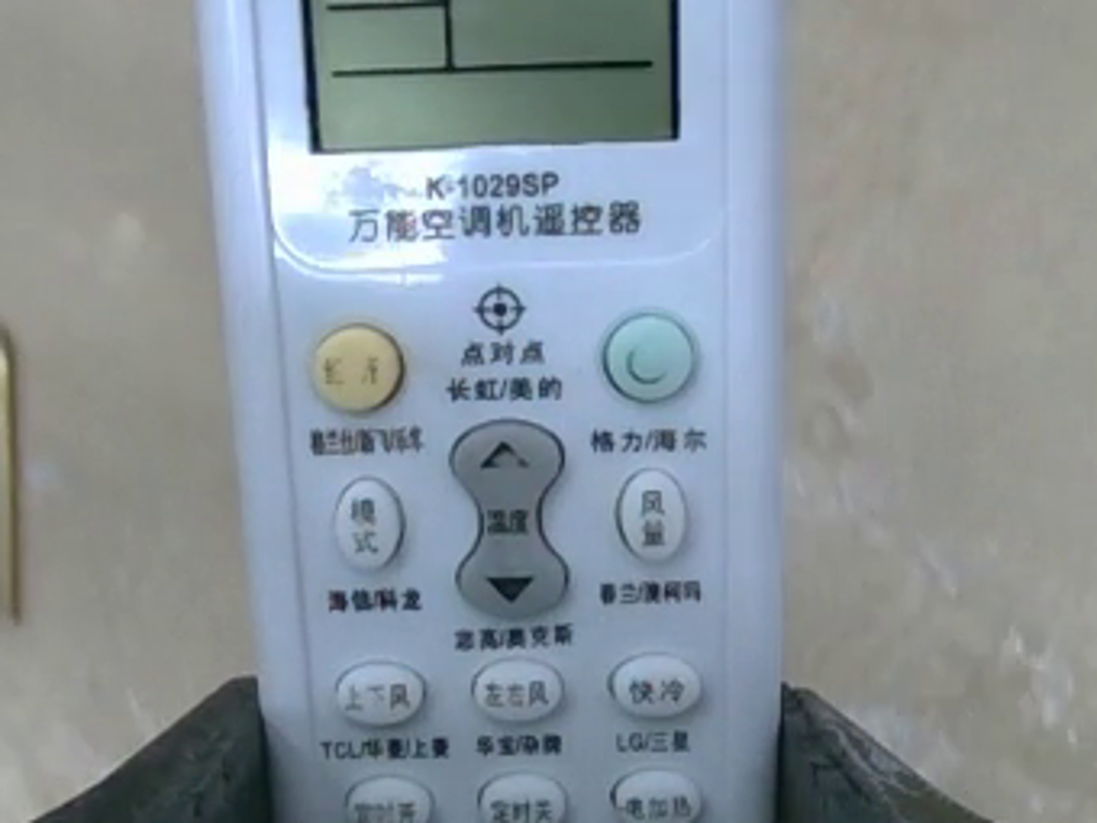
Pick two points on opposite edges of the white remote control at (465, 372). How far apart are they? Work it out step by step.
Actual size ≈ 4.7 cm
Edge pixels: (235, 380), (780, 362)
Apparent size = √((780 - 235)² + (380 - 362)²) = 545 px
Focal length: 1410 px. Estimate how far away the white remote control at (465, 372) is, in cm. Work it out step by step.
Depth = focal length × actual size / apparent size = 1410 × 4.7 / 545 = 12.2 cm
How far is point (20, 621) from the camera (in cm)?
27.6
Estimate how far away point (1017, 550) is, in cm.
25.7
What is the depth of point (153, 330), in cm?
27.8
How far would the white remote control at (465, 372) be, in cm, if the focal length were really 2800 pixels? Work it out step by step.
Depth = focal length × actual size / apparent size = 2800 × 4.7 / 545 = 24.1 cm
